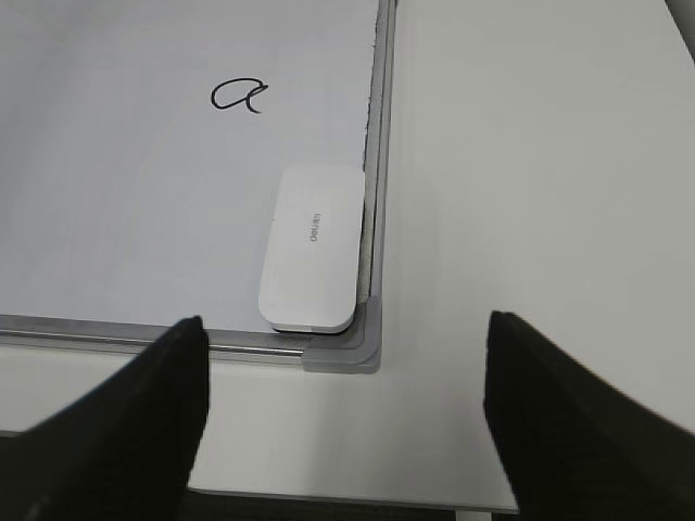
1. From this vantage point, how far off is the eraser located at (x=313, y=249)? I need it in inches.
13.9
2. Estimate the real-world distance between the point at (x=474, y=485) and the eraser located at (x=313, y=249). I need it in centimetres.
16.9
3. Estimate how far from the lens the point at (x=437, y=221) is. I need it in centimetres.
39.6
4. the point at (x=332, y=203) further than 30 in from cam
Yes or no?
no
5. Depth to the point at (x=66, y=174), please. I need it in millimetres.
427
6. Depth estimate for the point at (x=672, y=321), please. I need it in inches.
13.6
